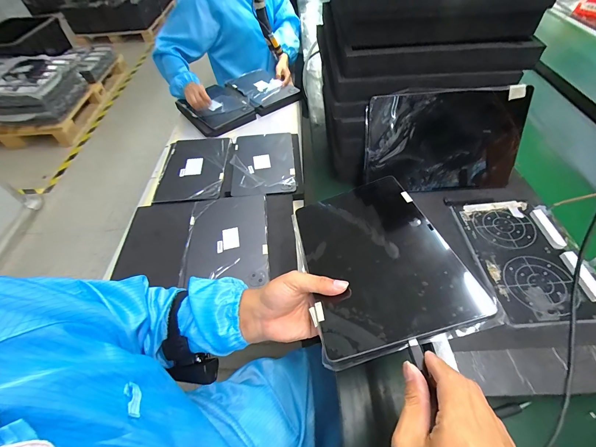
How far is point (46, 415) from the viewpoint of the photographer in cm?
18.5

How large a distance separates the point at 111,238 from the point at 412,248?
1.38 metres

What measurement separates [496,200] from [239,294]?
1.505 feet

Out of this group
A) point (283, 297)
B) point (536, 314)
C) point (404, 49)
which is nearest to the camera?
point (283, 297)

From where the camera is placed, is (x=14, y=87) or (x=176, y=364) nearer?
(x=176, y=364)

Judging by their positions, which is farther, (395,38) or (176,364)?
(395,38)

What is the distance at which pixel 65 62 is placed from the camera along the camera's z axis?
1619 mm

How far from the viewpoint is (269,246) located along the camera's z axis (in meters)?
0.61

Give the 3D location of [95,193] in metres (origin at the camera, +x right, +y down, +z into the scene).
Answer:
(-1.109, -0.164, 1.556)

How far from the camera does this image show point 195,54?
0.96 metres

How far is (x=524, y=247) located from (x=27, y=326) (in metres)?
0.60

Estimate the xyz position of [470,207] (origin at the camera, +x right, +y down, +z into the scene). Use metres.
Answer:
(0.297, -0.028, 0.490)

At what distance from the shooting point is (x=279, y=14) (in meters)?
1.10

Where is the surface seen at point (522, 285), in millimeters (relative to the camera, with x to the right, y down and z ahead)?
(316, 88, 400)

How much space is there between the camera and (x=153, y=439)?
25.0 centimetres

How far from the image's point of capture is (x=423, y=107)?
467 mm

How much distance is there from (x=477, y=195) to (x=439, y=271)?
0.903 ft

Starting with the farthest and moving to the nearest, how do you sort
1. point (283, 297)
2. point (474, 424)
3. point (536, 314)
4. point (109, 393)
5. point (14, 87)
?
point (14, 87) > point (536, 314) > point (283, 297) > point (109, 393) > point (474, 424)

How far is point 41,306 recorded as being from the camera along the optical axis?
0.791 ft

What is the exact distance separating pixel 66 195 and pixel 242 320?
65.41 inches

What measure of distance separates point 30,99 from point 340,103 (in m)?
1.78

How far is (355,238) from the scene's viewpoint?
382mm

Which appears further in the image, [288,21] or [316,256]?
[288,21]
